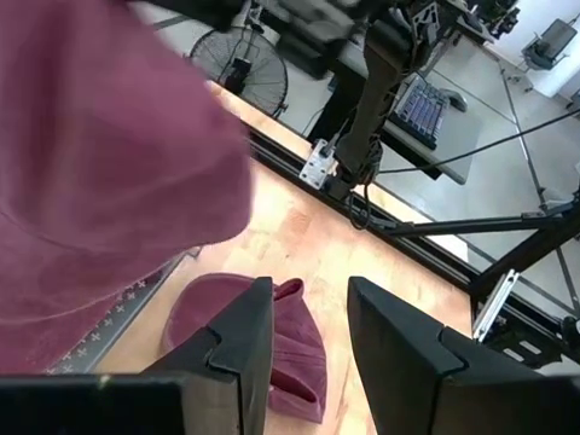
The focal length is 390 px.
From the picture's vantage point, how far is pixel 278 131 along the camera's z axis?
923 mm

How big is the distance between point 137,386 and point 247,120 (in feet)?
2.90

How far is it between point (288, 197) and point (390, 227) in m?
0.23

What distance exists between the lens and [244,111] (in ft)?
2.99

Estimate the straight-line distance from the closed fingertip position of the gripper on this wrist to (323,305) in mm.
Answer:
539

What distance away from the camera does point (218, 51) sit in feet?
6.70

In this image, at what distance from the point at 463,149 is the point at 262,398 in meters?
1.26

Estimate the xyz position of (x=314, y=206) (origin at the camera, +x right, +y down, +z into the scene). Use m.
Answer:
(0.049, -0.023, 0.797)

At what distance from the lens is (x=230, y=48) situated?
2005mm

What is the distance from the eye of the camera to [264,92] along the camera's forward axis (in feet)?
7.08

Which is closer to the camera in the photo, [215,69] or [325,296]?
[325,296]

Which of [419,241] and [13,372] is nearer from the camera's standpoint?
[13,372]

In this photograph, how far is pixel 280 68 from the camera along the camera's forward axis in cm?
207.3

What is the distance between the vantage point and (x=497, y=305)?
2.542 feet

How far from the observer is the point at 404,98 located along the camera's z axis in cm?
121.6

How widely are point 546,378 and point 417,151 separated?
1106 mm

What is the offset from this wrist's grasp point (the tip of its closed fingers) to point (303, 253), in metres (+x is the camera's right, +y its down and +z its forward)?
(0.018, 0.043, 0.584)

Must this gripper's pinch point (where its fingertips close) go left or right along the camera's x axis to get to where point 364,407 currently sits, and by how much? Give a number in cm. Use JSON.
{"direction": "right", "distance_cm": 9.7}

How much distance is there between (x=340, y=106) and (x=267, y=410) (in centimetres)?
85.4

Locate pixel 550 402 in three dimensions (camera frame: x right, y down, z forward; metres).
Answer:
(0.026, 0.018, 0.040)

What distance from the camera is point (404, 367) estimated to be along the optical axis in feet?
0.23

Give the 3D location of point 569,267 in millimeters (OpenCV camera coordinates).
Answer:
(2245, 404, 3216)

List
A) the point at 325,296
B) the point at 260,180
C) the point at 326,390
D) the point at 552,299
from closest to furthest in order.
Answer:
the point at 326,390 < the point at 325,296 < the point at 260,180 < the point at 552,299

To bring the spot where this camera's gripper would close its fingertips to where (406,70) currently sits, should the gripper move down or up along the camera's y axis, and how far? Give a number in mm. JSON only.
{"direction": "up", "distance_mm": 209}

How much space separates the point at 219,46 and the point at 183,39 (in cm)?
93.5

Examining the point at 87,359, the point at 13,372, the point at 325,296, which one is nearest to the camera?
the point at 13,372

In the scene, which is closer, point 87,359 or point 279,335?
point 87,359
